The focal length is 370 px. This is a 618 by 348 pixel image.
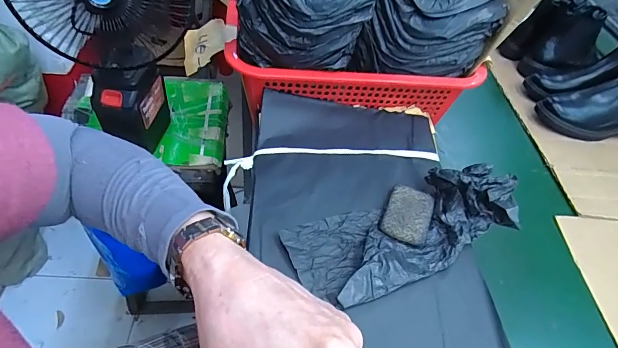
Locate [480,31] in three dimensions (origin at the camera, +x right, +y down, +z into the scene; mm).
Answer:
(220, -183, 475)

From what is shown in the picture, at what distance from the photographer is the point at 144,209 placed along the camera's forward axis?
0.23m

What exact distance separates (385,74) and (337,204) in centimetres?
19.9

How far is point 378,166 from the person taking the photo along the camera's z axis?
18.81 inches

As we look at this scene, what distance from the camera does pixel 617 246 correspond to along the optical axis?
57.4cm

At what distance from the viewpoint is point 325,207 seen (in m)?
0.42

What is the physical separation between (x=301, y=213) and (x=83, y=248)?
1.10 meters

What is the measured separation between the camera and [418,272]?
37.5cm

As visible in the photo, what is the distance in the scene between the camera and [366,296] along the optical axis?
1.176 feet

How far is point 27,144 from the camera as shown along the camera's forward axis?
0.753 feet

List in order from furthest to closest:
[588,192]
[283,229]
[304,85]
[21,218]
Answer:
[588,192] → [304,85] → [283,229] → [21,218]

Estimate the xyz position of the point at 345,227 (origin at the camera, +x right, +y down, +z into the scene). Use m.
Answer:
(0.041, 0.059, 0.411)

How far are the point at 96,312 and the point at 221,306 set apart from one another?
121.6 cm

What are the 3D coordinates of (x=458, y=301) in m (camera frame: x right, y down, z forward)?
(0.149, 0.127, 0.369)

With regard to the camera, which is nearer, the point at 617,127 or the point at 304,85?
the point at 304,85

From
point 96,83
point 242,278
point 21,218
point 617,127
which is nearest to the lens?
point 242,278

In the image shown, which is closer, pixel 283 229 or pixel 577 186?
pixel 283 229

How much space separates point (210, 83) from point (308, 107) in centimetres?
39.7

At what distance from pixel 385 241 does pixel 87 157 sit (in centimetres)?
28.7

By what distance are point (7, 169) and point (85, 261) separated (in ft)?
3.85

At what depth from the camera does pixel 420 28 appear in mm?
476

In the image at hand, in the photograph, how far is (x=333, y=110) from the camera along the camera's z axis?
0.53 metres
